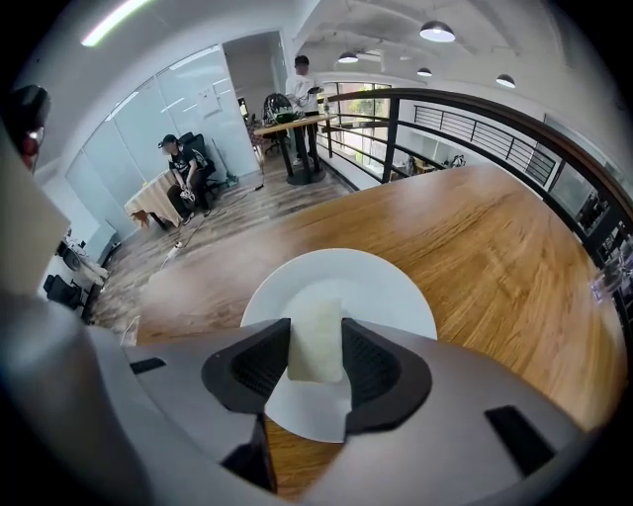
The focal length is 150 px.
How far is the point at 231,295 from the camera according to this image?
143 mm

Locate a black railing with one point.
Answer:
(476, 118)

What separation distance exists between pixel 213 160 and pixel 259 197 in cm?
135.6

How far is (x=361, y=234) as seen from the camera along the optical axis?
16.9 cm

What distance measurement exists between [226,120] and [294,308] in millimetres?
3073

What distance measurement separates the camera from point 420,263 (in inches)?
5.33

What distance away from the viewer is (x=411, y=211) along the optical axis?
0.18 metres

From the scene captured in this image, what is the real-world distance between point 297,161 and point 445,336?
2823 mm

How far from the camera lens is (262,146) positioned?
3.43m

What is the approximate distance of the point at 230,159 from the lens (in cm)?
221.9

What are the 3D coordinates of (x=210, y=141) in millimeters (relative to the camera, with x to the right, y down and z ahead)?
(-1778, -1771, 1854)

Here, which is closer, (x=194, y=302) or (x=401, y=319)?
(x=401, y=319)

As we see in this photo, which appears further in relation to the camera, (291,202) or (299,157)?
(299,157)

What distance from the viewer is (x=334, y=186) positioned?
1731 mm

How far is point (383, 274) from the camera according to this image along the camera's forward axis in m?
0.13

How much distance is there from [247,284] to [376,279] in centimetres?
12.9

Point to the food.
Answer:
(315, 340)

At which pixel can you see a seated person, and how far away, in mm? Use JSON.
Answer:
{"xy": [189, 167], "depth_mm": 1547}

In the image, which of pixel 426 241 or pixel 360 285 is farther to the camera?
pixel 426 241

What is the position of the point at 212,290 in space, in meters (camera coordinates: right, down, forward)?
(-0.122, 0.049, 0.150)
